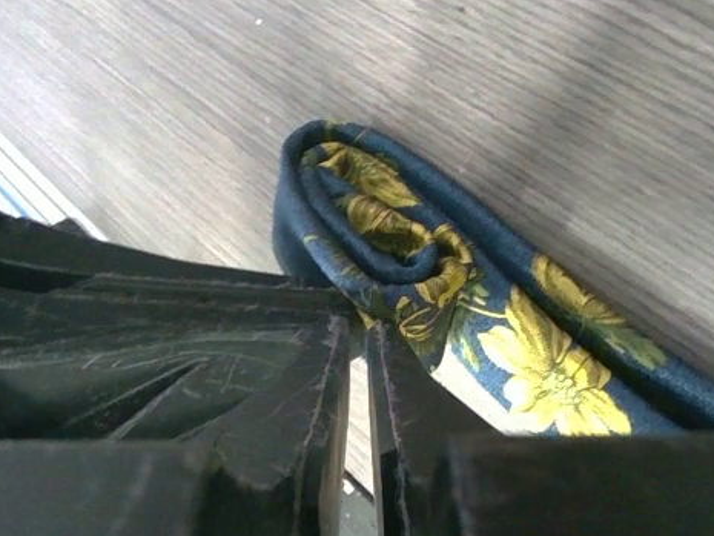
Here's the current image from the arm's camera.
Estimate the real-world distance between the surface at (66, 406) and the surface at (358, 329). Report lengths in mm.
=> 63
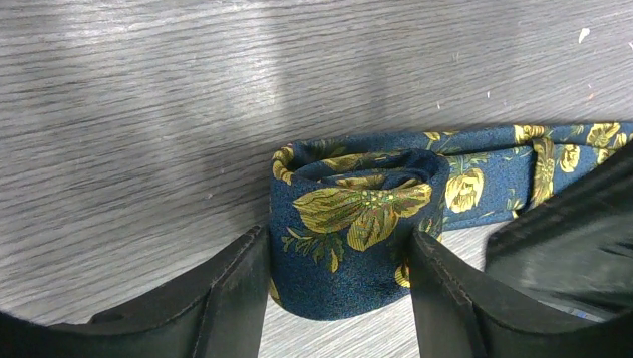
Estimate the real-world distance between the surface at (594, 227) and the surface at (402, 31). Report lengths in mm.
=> 100
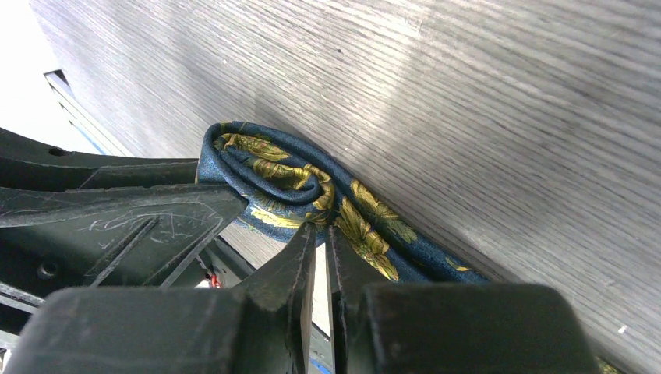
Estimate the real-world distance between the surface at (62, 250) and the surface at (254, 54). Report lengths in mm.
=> 112
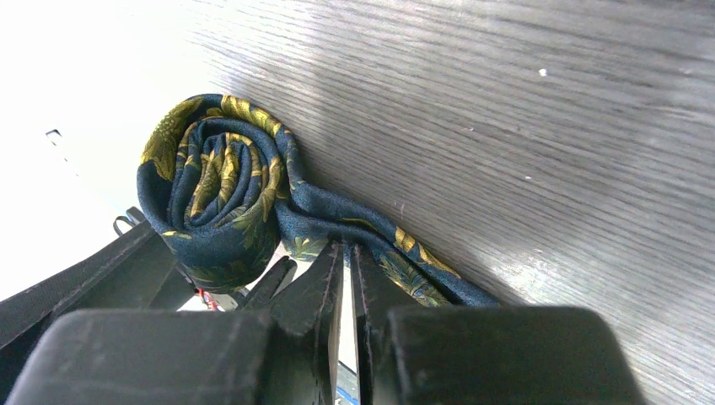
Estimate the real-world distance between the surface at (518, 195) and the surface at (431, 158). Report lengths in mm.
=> 25
